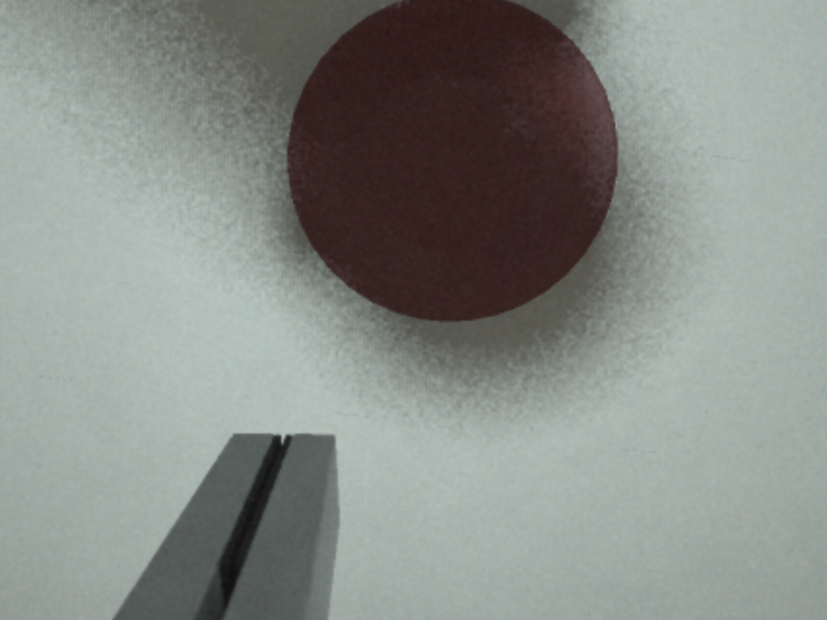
L/R offset from the gripper to the plate near [453, 156]: right: 3.7 cm
the plate near [453, 156] distance along gripper axis: 21.9 cm
closest to claw, pixel [278, 28] or pixel [657, 607]: pixel [278, 28]
pixel [787, 195] left/right from fingers: right: 21.4 cm
remaining fingertip advance to pixel [787, 195]: 22.2 cm
